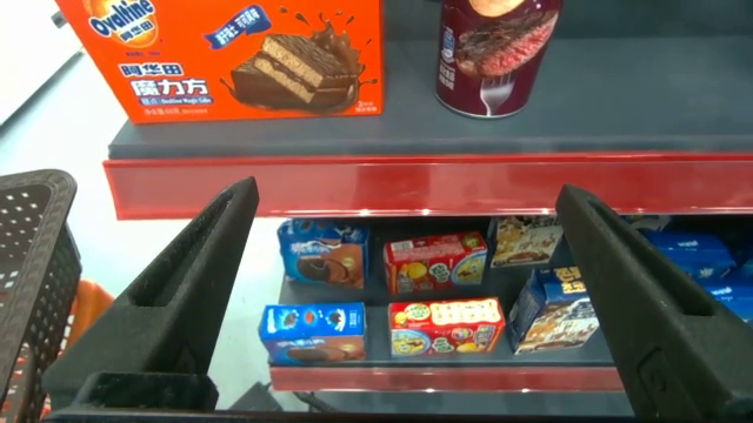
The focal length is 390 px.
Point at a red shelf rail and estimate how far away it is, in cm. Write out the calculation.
Location: (647, 182)
Endpoints: (428, 156), (428, 214)
Apparent size = 214 - 156 = 58 px
Real size ~ 3.8 cm
Depth = focal length * real size / apparent size = 390 * 3.8 / 58 = 25.6 cm
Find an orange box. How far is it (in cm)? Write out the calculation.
Location: (228, 59)
Endpoints: (94, 61), (381, 61)
Apparent size = 381 - 94 = 287 px
Real size ~ 17.2 cm
Depth = focal length * real size / apparent size = 390 * 17.2 / 287 = 23.4 cm
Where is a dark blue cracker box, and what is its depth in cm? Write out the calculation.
Location: (312, 334)
Endpoints: (260, 335), (365, 332)
Apparent size = sqrt((365 - 260)**2 + (335 - 332)**2) = 105 px
Real size ~ 13.2 cm
Depth = focal length * real size / apparent size = 390 * 13.2 / 105 = 49.0 cm
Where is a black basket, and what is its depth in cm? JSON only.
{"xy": [40, 264], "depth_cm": 25.8}
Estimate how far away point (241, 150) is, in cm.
24.6
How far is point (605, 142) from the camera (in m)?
0.23
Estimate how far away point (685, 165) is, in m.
0.23
